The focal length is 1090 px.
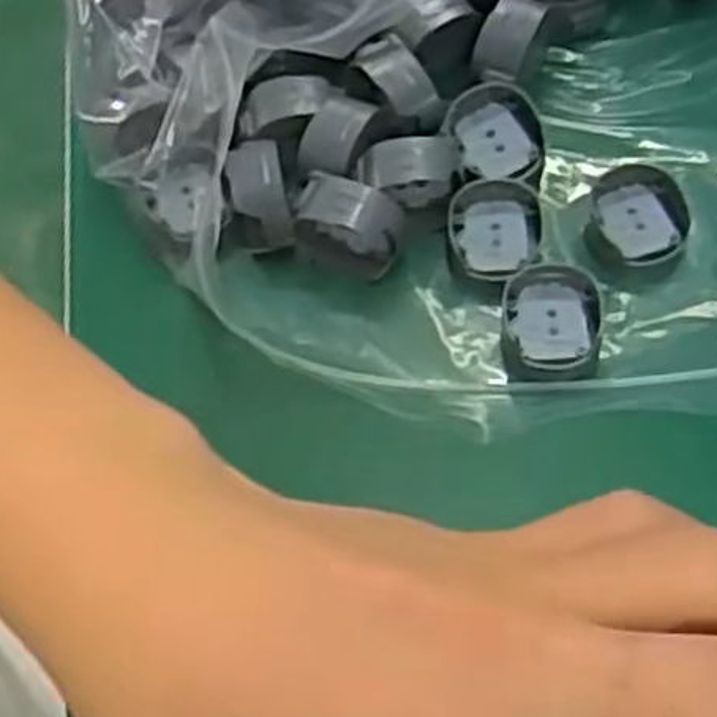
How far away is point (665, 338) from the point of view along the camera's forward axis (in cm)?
27.4

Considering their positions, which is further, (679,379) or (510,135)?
(510,135)

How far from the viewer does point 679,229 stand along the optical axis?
0.937 ft

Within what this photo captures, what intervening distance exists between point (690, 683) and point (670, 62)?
0.201 metres

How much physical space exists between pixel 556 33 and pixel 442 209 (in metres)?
0.064

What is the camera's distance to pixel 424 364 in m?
0.286

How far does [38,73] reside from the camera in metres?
1.292

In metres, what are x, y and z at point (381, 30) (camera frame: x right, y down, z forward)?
(0.006, -0.088, 0.298)

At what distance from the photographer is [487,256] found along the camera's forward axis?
291 mm

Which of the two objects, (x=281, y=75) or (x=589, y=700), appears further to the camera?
(x=281, y=75)

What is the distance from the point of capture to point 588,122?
31.3 cm

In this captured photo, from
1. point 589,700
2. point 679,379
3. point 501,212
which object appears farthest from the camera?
point 501,212

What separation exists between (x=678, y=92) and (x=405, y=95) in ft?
0.265

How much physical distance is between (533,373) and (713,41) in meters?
0.123

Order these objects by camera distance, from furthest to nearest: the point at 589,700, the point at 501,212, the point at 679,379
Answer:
the point at 501,212 > the point at 679,379 > the point at 589,700

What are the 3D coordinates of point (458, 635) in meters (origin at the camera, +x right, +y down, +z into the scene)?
(0.017, 0.047, 0.183)

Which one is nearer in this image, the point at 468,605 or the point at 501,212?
the point at 468,605

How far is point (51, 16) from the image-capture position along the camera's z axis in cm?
129.2

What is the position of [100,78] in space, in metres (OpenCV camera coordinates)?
(-0.068, -0.074, 0.297)

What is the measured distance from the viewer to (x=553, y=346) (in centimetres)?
27.3

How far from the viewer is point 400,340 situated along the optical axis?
11.51 inches

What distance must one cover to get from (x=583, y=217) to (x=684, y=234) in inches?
1.05
